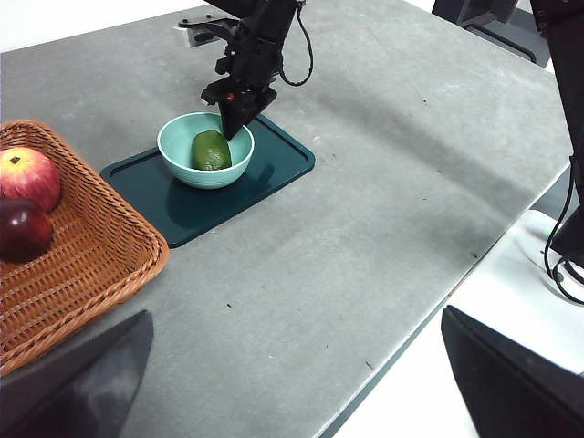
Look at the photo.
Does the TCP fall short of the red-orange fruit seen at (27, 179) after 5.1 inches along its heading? Yes.
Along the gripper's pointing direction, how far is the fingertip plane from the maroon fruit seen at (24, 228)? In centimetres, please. 27.6 centimetres.
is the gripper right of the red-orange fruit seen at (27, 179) Yes.
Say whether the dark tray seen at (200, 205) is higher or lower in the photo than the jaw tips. Higher.
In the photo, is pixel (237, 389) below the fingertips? Yes.
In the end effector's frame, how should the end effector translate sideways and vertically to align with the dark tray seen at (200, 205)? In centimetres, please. Left 12.8 centimetres / down 10.0 centimetres.
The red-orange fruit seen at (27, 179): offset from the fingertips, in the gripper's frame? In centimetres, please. Left 28.6 centimetres / down 4.3 centimetres / forward 32.1 centimetres.
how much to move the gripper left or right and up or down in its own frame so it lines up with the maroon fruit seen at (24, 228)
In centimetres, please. Left 27.2 centimetres / down 8.2 centimetres.
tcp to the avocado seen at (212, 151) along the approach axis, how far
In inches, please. 16.8 inches.
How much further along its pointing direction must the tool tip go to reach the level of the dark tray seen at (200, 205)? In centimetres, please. 40.1 centimetres.
